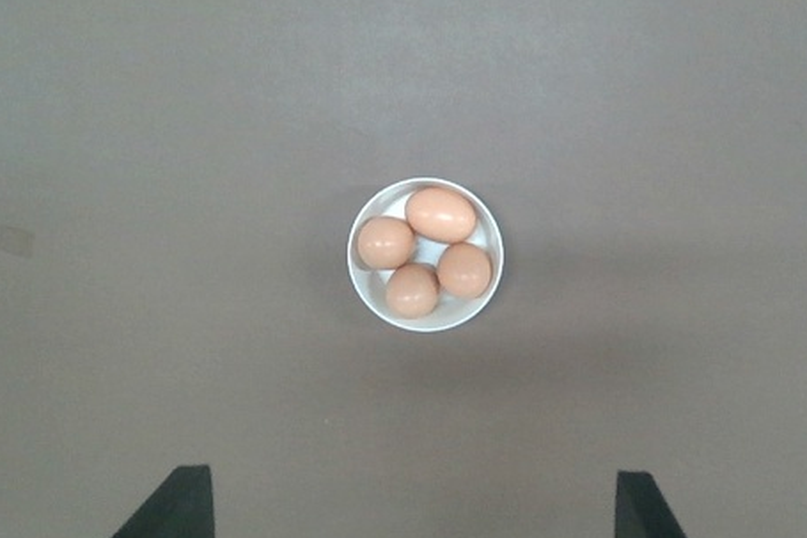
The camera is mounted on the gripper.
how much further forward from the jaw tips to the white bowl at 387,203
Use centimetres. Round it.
39 cm.
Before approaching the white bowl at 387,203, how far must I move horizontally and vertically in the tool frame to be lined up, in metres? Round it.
It's 0.05 m left and 0.04 m up.
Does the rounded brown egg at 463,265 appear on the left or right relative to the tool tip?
Right for the rounded brown egg at 463,265.
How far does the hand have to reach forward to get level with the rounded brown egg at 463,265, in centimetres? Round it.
Approximately 37 cm.
